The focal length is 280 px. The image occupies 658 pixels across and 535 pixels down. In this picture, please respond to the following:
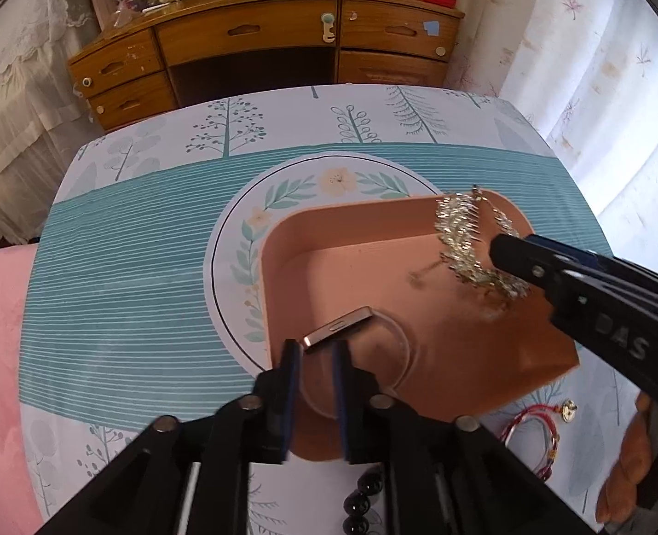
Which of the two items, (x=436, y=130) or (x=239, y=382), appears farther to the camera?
(x=436, y=130)

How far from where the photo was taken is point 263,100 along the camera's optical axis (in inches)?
11.22

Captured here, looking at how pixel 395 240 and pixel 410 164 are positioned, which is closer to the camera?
pixel 395 240

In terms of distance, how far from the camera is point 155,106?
0.678m

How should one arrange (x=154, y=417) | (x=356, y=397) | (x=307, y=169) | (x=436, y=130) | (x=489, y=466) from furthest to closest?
(x=436, y=130) → (x=307, y=169) → (x=154, y=417) → (x=356, y=397) → (x=489, y=466)

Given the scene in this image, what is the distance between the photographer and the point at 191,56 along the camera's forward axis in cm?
56.0

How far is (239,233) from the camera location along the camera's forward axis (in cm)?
20.2

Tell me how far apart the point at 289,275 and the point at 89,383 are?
179 millimetres

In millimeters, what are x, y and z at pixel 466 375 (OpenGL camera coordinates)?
(90, -70, -160)

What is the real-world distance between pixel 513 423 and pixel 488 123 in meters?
0.340

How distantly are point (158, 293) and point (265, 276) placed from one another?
98 mm

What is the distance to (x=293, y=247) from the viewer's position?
17.6 cm

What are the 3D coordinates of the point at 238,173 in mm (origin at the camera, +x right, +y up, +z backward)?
(-78, 82, -229)

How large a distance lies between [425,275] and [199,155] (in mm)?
230

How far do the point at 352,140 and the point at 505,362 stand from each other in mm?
231

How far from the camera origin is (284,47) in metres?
0.590

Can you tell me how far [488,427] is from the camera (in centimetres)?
14.6

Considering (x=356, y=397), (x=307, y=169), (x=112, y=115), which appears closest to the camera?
(x=356, y=397)

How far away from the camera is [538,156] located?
27.3cm

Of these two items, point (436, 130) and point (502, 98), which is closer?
point (436, 130)

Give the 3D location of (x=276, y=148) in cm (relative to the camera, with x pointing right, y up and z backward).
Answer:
(-4.8, 11.0, -24.4)

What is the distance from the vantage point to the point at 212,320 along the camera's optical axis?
0.567 feet

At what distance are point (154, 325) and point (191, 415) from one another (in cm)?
6.8
